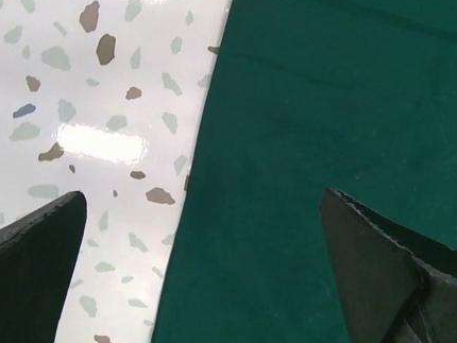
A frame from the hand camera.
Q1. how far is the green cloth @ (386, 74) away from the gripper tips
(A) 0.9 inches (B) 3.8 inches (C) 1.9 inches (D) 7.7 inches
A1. D

